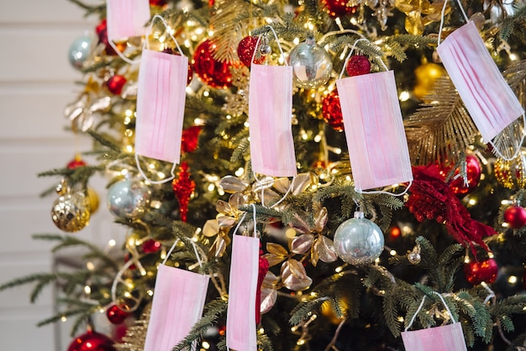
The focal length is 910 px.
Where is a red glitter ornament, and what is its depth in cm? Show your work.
Position in the image: (183, 189)
Endpoints: (183, 162), (183, 221)
Size in pixels = 221 − 162 = 59 px
True size ≈ 9.8 cm
Distance = focal length × true size ÷ size in pixels = 910 × 9.8 ÷ 59 = 151.2 cm
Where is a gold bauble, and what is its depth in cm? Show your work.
Position in the image: (71, 212)
Endpoints: (62, 230), (80, 191)
Size in pixels = √((80 − 62)² + (230 − 191)²) = 43 px
True size ≈ 7.6 cm
Distance = focal length × true size ÷ size in pixels = 910 × 7.6 ÷ 43 = 160.8 cm
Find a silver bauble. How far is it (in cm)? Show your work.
Position in the image: (359, 240)
Endpoints: (344, 221), (374, 260)
Size in pixels = √((374 − 344)² + (260 − 221)²) = 49 px
True size ≈ 6.8 cm
Distance = focal length × true size ÷ size in pixels = 910 × 6.8 ÷ 49 = 126.3 cm
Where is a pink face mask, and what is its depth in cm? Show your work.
Position in the image: (160, 105)
Endpoints: (164, 181), (172, 36)
Size in pixels = √((172 − 164)² + (181 − 36)²) = 145 px
True size ≈ 21.8 cm
Distance = focal length × true size ÷ size in pixels = 910 × 21.8 ÷ 145 = 136.8 cm
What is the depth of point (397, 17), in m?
1.532
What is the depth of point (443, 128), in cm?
134.2
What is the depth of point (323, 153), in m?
1.520
